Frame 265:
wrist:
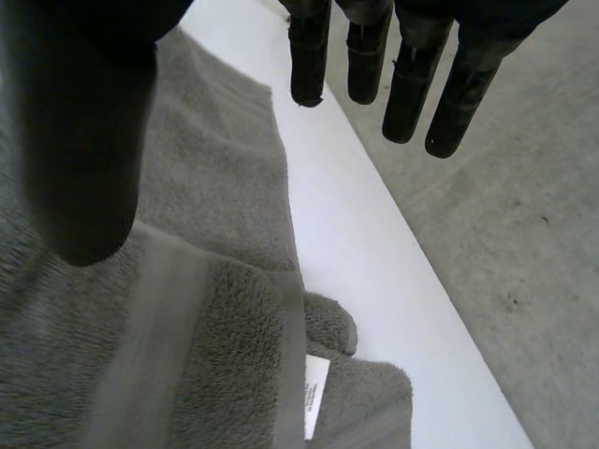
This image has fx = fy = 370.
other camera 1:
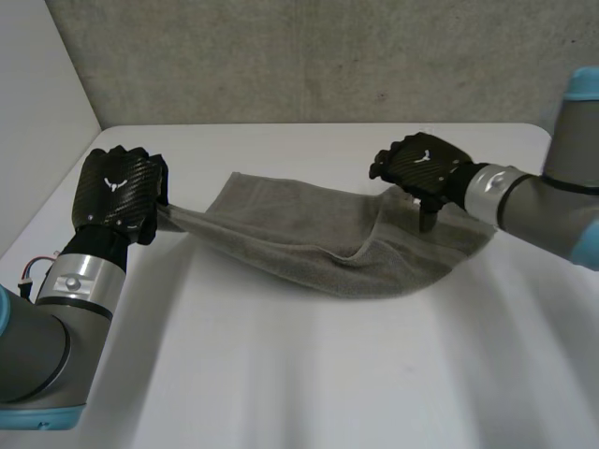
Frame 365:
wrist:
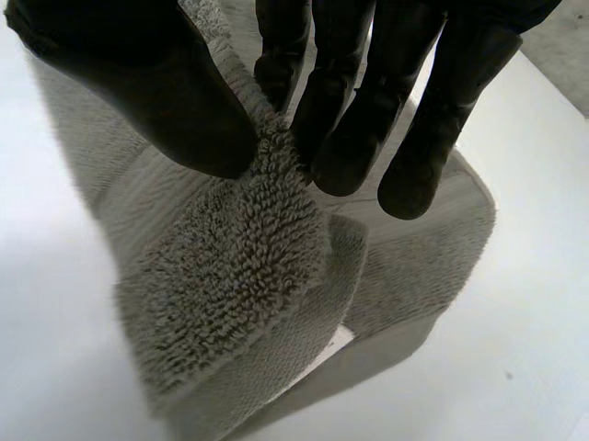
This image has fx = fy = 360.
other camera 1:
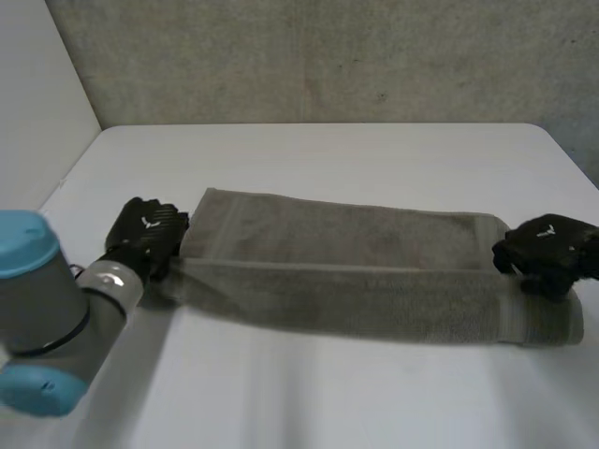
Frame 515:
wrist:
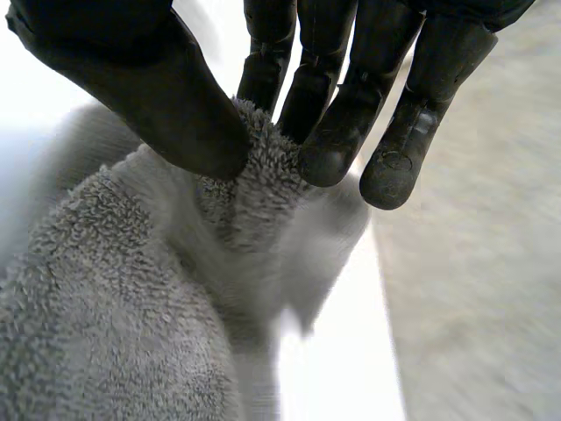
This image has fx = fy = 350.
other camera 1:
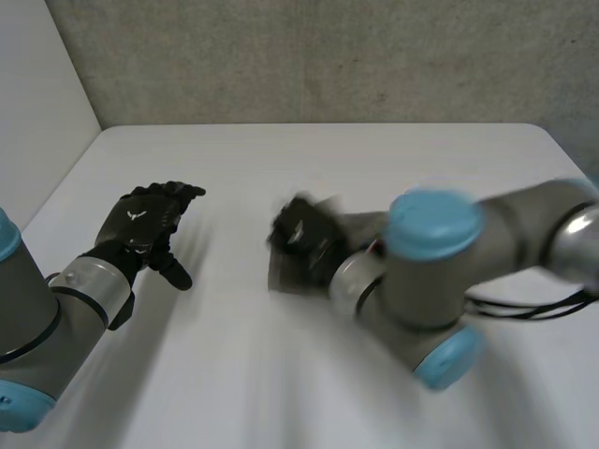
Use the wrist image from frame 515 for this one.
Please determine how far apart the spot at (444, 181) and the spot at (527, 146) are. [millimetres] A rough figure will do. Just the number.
143
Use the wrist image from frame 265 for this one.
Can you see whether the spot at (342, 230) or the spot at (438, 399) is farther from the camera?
spot at (342, 230)
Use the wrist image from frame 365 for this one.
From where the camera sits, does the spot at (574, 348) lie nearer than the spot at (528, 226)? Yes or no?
yes
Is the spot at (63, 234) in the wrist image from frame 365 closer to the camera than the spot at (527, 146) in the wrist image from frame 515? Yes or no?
yes
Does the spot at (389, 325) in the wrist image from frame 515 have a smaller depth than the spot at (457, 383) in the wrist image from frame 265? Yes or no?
no
